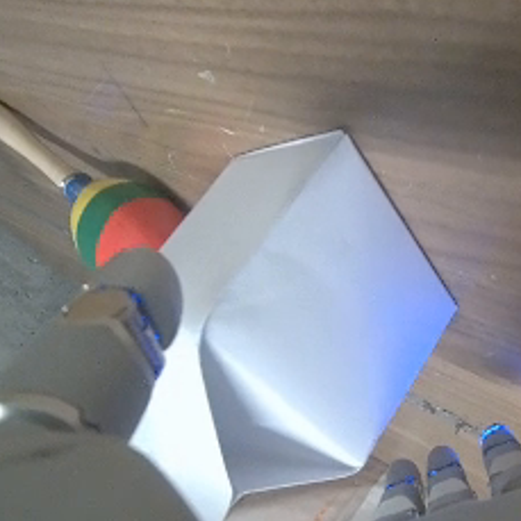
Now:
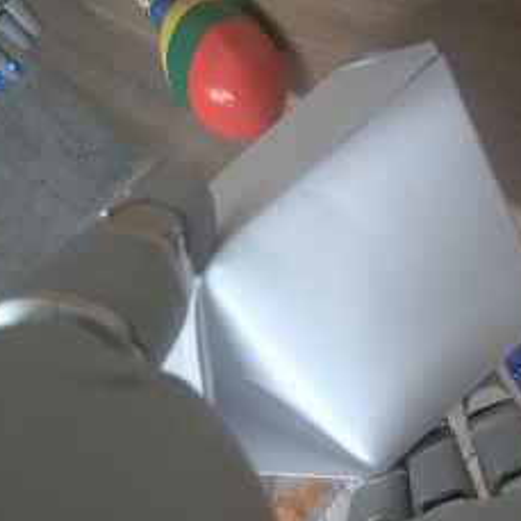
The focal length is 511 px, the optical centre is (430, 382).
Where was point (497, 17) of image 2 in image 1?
hidden
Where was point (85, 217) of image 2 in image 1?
[22, 352]
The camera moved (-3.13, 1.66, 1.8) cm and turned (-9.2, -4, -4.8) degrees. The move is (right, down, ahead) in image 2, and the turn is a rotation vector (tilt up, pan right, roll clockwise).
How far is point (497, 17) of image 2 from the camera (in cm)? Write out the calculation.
In image 1: hidden, so can't triangulate
Estimated depth ≈ 17.0 cm
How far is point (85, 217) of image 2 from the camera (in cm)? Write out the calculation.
In image 1: (22, 352)
Lens distortion: small, but non-square pixels can throw off triangulation
Estimated depth ≈ 88.9 cm
